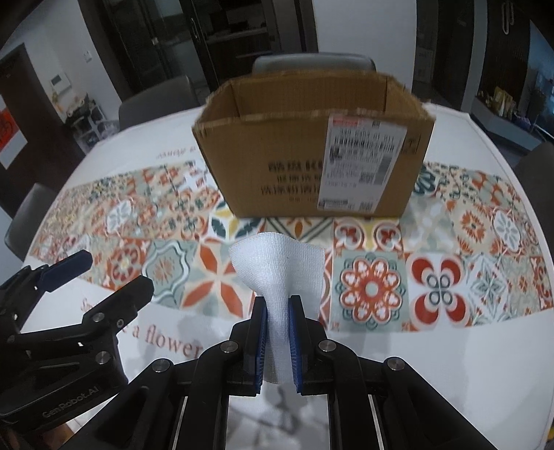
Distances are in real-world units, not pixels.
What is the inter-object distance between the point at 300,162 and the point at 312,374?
0.190 m

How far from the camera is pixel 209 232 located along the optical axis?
0.308 meters

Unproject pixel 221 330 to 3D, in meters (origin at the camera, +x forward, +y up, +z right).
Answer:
(0.225, -0.116, -0.061)

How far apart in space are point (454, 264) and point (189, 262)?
35.2cm

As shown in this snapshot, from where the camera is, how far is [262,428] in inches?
6.10

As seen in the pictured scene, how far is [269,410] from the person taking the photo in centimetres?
16.7

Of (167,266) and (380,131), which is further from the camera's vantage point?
(167,266)

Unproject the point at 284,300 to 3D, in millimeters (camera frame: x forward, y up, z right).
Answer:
(118, -41, 4)

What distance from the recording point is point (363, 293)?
8.87 inches

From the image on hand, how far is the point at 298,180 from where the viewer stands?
237 mm

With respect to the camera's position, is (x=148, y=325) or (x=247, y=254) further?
(x=148, y=325)

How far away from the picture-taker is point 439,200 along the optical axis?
27.9 centimetres

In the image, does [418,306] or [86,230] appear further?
[86,230]

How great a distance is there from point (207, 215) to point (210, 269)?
9.1cm

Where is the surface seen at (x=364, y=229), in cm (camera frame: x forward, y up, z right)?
(27.1, -0.5, 11.1)

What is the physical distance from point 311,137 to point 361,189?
8.7 cm

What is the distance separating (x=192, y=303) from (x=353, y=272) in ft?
0.639

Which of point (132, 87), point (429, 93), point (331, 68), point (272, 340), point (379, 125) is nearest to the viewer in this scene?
point (272, 340)

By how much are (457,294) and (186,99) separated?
84.3cm

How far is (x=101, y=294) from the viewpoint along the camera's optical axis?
276 mm

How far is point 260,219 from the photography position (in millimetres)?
307

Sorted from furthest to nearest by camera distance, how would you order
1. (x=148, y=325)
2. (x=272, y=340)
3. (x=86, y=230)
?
(x=86, y=230) → (x=148, y=325) → (x=272, y=340)

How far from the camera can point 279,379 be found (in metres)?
0.111
